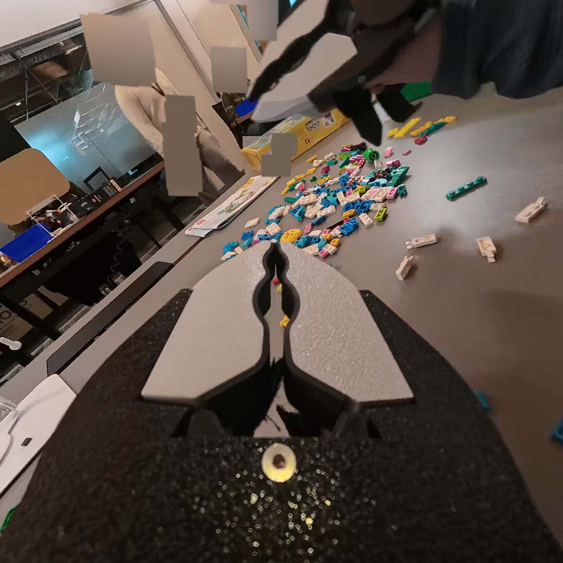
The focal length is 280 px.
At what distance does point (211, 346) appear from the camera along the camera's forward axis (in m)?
0.076

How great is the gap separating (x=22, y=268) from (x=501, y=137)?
69.24 inches

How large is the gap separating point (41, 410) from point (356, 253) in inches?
16.74

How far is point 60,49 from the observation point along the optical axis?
9.689 ft

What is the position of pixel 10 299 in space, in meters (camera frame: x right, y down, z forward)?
(-1.273, 0.077, 1.320)

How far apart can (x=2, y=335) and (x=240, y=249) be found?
160.02 inches

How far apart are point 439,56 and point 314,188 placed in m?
0.240

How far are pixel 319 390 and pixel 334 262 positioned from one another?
219 millimetres

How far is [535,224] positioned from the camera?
193mm

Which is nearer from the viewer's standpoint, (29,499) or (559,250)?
(29,499)

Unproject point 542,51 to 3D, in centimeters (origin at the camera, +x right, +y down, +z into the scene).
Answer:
(16.9, -15.0, 17.9)

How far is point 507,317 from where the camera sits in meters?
0.161

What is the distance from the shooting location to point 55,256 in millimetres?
1470

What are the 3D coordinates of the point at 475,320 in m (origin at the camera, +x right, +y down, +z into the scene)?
(0.112, 0.021, 0.169)

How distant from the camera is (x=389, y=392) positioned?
6.7 centimetres

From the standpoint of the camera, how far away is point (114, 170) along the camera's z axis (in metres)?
3.437

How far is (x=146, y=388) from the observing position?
6.6 centimetres

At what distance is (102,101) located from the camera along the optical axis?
3.259m

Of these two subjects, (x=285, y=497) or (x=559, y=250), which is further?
(x=559, y=250)

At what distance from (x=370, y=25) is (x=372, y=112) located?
60 millimetres
